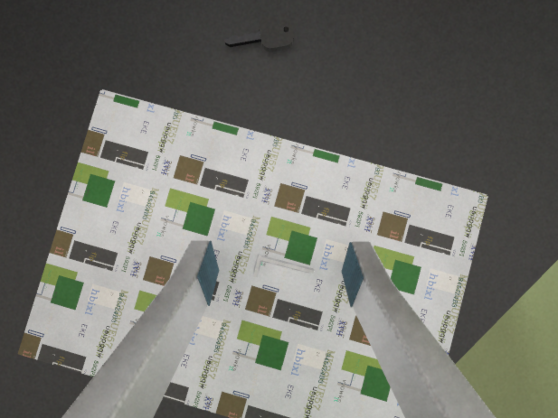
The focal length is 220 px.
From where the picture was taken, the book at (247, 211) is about 12.5 centimeters away.
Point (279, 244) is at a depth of 12.5 centimeters.
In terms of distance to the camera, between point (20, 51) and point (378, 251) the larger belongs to point (20, 51).
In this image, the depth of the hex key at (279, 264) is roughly 12.2 centimeters.
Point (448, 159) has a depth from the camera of 15.4 centimeters.
